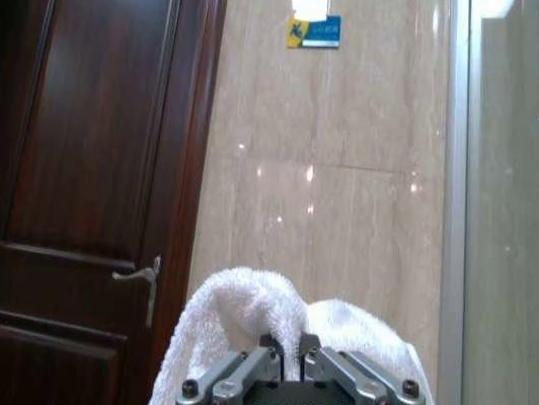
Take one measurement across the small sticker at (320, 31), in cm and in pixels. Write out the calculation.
Real size ≈ 11.6 cm
Opposite edges: (287, 32), (339, 31)
Size in pixels = sqrt((339 - 287)^2 + (32 - 31)^2) = 52 px
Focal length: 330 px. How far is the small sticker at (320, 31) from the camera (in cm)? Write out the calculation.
Distance = focal length * real size / size in pixels = 330 * 11.6 / 52 = 73.6 cm
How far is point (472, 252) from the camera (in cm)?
57.6
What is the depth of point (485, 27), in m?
0.646
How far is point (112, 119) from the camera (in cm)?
91.2
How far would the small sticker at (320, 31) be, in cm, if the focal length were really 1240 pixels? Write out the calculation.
Distance = focal length * real size / size in pixels = 1240 * 11.6 / 52 = 276.6 cm
